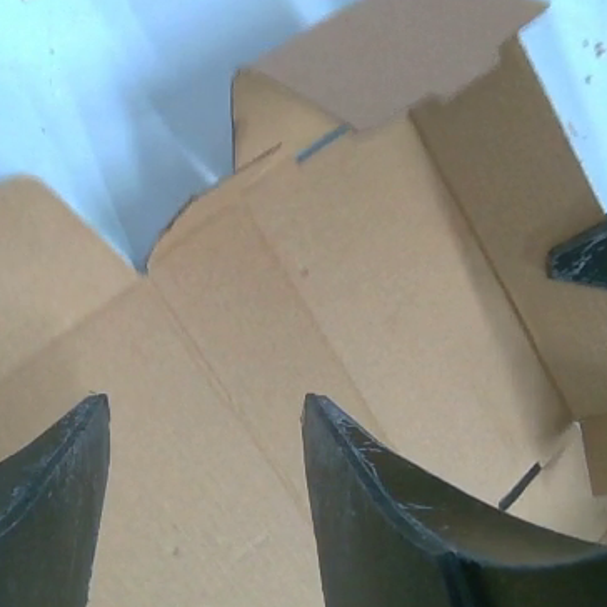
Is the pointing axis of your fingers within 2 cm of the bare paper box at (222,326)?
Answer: No.
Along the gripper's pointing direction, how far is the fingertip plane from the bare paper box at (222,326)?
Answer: 6.4 cm.
